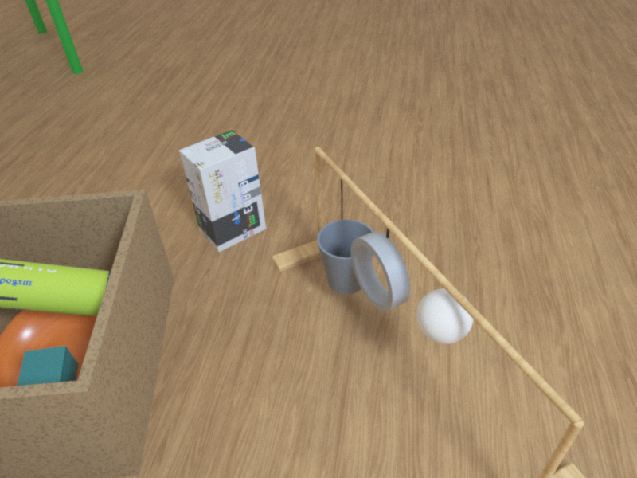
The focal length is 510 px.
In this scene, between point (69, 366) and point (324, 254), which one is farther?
point (324, 254)

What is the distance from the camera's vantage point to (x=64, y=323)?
25.69 inches

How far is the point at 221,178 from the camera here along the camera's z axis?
29.71 inches

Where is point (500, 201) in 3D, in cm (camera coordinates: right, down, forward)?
(31.9, -6.5, 90.0)

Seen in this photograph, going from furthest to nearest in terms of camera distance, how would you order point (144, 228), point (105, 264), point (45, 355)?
point (105, 264) > point (144, 228) > point (45, 355)

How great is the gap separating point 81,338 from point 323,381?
30.6 centimetres

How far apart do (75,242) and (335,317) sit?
0.376 meters

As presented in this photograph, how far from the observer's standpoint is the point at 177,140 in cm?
109.5

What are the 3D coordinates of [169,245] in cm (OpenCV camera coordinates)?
(-24.5, 1.1, 84.7)

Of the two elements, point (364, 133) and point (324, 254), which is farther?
point (364, 133)

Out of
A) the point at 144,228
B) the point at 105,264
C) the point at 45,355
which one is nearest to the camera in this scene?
the point at 45,355

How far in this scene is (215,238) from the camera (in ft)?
2.661

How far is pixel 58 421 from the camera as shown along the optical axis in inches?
19.00

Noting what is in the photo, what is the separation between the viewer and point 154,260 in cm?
69.0

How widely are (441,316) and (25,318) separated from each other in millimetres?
505

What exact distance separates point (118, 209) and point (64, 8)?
1.472 m

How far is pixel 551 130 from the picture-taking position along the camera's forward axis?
3.511ft

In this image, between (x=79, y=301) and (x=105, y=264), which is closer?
(x=79, y=301)

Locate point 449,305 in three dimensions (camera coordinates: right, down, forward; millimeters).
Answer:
(129, 66, 507)

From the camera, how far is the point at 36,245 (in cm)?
70.9

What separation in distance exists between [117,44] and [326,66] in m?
0.650

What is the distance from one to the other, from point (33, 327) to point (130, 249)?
177 mm

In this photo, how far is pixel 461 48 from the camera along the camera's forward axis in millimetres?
1397
